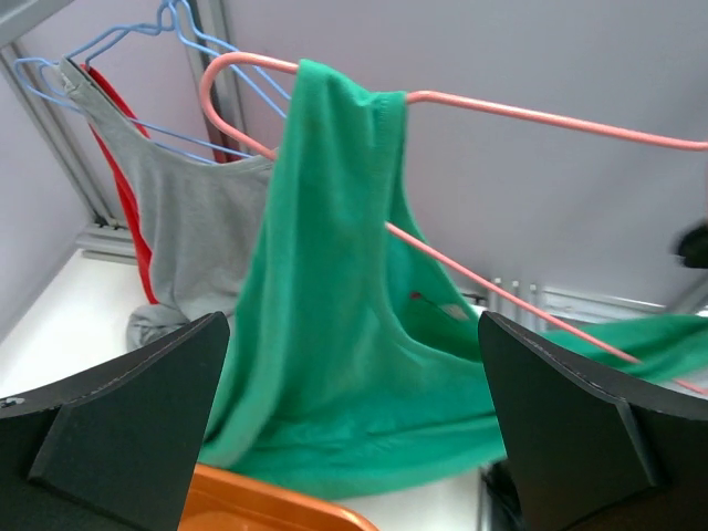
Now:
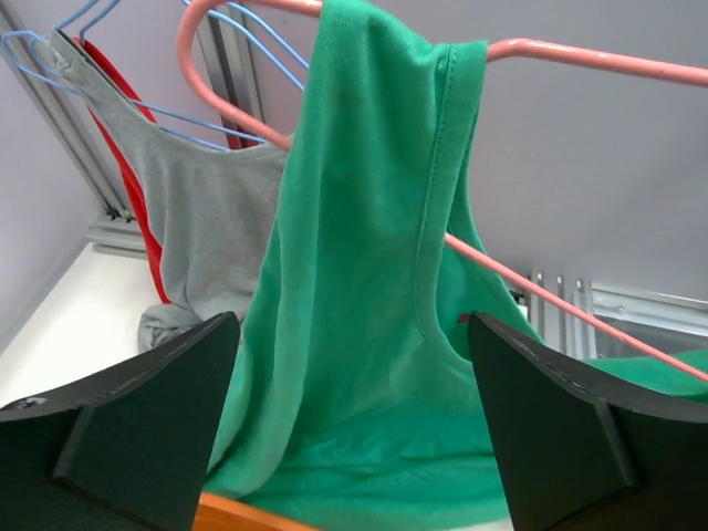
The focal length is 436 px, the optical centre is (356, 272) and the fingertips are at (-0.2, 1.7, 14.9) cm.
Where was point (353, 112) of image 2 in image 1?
[318, 134]
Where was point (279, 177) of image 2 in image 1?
[262, 186]
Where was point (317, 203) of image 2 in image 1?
[294, 203]
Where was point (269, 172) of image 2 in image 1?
[251, 182]
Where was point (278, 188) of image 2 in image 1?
[262, 194]
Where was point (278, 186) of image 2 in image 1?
[262, 193]
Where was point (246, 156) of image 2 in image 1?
[231, 169]
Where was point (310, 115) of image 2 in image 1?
[289, 137]
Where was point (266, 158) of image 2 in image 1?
[248, 171]
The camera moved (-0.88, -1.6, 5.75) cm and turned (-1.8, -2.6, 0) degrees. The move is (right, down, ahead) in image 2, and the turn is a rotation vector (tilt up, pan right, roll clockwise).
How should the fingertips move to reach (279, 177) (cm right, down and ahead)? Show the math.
In image 1: (262, 186)
Lens distortion: small
Without the rotation = (262, 186) rotated by (1.8, 2.6, 0) degrees = (282, 172)
Parallax in y = 172 − 177 = -5 px, too small to triangulate
Depth by eye ≈ 38.0 cm
Right of the camera = (x − centre x) × depth ÷ focal length = (279 − 356) × 38.0 ÷ 436 = -6.7 cm
Down from the camera = (y − centre y) × depth ÷ focal length = (177 − 272) × 38.0 ÷ 436 = -8.3 cm
Offset = (right, down, depth) − fingertips = (-6.7, -8.3, 38.0) − (-0.2, 1.7, 14.9) = (-6.5, -10.0, 23.1) cm
If I closed now, would that point be between the fingertips? no
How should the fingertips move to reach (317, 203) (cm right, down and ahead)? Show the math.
In image 1: (294, 203)
Lens distortion: small
Without the rotation = (294, 203) rotated by (1.8, 2.6, 0) degrees = (314, 189)
Parallax in y = 189 − 203 = -14 px
Pixels from centre = 189 − 272 = -83 px
Depth = (focal length × move down − pixels from centre × move ahead) ÷ parallax = (436 × (-1.6) − (-83) × 5.75) ÷ (-14) = (-697.6 − (-477.25)) ÷ (-14) = -220.35 ÷ (-14) = 15.7 cm
Right of the camera = (x − centre x) × depth ÷ focal length = (317 − 356) × 15.7 ÷ 436 = -1.4 cm
Down from the camera = (y − centre y) × depth ÷ focal length = (203 − 272) × 15.7 ÷ 436 = -2.5 cm
Offset = (right, down, depth) − fingertips = (-1.4, -2.5, 15.7) − (-0.2, 1.7, 14.9) = (-1.2, -4.2, 0.8) cm
If I closed now, would that point be between the fingertips? no
